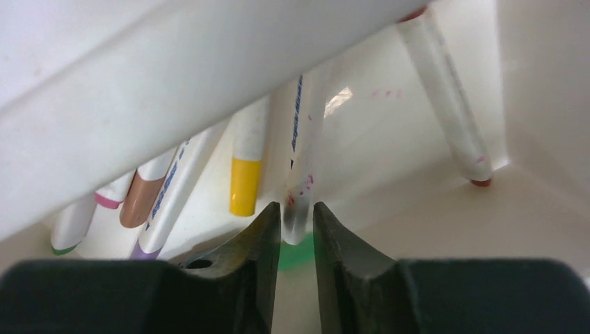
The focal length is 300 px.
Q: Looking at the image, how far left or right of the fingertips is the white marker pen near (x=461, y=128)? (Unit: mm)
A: right: 87
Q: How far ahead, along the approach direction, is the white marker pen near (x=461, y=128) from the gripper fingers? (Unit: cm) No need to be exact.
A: 4
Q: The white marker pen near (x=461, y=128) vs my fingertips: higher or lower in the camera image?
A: higher
